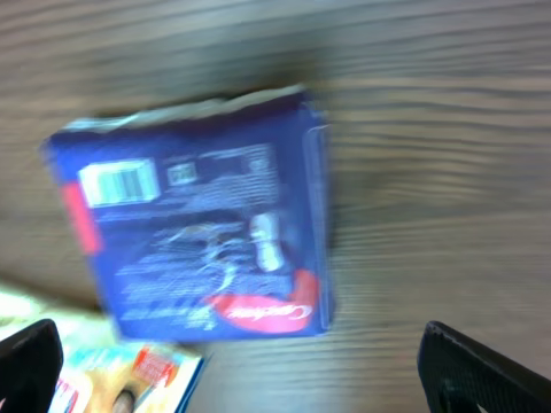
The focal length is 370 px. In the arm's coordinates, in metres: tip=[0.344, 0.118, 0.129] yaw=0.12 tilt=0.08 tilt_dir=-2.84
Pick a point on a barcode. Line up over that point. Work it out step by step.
Barcode: at (117, 182)
Spot straight below the gripper: (252, 207)
Gap right in the image ≈ -0.061 m
Gap up in the image ≈ 0.008 m
Image right, in the arm's axes = (cos(yaw), sin(yaw)) = (cos(0.12), sin(0.12)) = (0.993, 0.120)
Image up, in the arm's axes = (-sin(yaw), cos(yaw)) = (-0.120, 0.993)
Move = gap right × image right + gap up × image up = -0.061 × (0.993, 0.120) + 0.008 × (-0.120, 0.993) = (-0.062, 0.001) m
Target = tip + move = (0.344, 0.118) + (-0.062, 0.001) = (0.282, 0.119) m
Length of the move = √((-0.062)² + 0.001²) = 0.062 m
Lined up to begin with (within 0.02 m)? 0.062 ≥ 0.02, so no
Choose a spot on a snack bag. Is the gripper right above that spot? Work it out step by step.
Snack bag: at (193, 179)
Spot straight below the gripper: (252, 207)
Gap right in the image ≈ -0.026 m
Gap up in the image ≈ 0.012 m
Image right, in the arm's axes = (cos(yaw), sin(yaw)) = (cos(0.12), sin(0.12)) = (0.993, 0.120)
Image up, in the arm's axes = (-sin(yaw), cos(yaw)) = (-0.120, 0.993)
Move = gap right × image right + gap up × image up = -0.026 × (0.993, 0.120) + 0.012 × (-0.120, 0.993) = (-0.027, 0.009) m
Target = tip + move = (0.344, 0.118) + (-0.027, 0.009) = (0.317, 0.127) m
Length of the move = √((-0.027)² + 0.009²) = 0.028 m
Lined up (within 0.02 m)? 0.028 ≥ 0.02, so no
